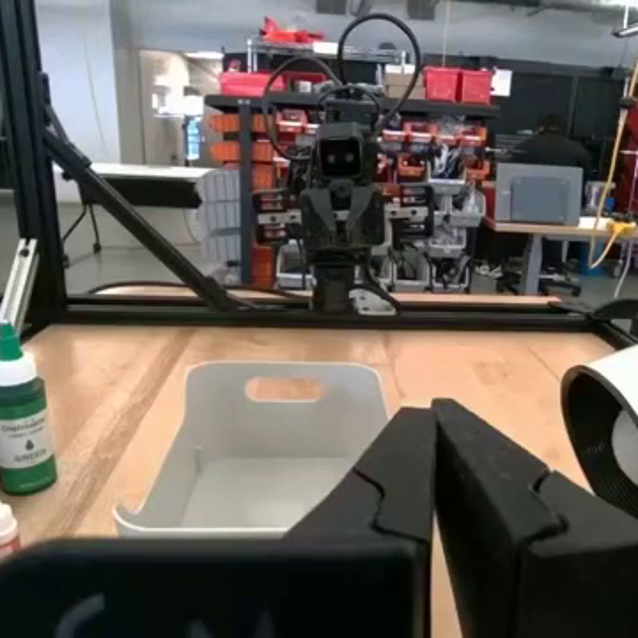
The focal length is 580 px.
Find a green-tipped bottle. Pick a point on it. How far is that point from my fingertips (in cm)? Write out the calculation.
Where the fingertips would meet: pixel (431, 418), depth ≈ 10.9 cm
Green-tipped bottle: pixel (15, 392), depth ≈ 37.0 cm
Ahead = object depth - fingertip depth = 37.0 - 10.9 = 26.1 cm
Right of the fingertips ≈ -24.5 cm
Down from the fingertips ≈ 2.8 cm
Distance = √(ahead² + right² + down²) = √(26.1² + (-24.5)² + 2.8²) = 35.9 cm
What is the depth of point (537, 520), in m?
0.062
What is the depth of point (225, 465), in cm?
43.8
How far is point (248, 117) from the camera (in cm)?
243.1
